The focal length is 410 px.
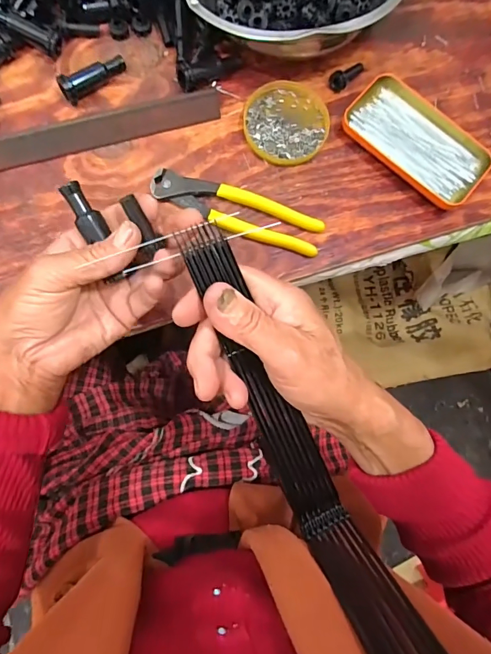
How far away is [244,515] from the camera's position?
37.6 cm

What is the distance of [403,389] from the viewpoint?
44.16 inches

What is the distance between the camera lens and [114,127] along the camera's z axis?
1.303 feet

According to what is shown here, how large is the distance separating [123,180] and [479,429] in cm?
117.5

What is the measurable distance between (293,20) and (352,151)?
13.4 centimetres

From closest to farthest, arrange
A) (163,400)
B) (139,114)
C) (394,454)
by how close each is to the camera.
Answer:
(394,454) < (139,114) < (163,400)

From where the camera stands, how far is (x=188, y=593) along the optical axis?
0.810ft

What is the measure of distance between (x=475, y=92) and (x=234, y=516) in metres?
0.498

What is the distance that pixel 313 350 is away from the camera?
237mm

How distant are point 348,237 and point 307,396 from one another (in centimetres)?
21.9

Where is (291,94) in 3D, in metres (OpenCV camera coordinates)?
(0.047, -0.236, 0.421)

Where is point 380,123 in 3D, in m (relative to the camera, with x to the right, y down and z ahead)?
(0.137, -0.205, 0.419)

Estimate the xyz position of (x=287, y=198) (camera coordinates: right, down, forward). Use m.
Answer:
(0.041, -0.126, 0.407)

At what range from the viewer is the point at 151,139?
405 mm

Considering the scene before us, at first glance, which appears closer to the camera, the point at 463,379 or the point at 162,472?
the point at 162,472

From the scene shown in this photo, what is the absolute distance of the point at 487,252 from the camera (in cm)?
107.8

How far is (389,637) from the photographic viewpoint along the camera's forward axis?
0.200 metres

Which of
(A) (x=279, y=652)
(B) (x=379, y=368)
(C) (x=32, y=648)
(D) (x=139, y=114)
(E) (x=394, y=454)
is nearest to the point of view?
(C) (x=32, y=648)

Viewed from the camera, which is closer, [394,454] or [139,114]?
[394,454]

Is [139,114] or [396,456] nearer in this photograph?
[396,456]

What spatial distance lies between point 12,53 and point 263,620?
0.517 meters

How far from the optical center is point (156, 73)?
416 mm

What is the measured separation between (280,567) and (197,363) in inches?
5.16
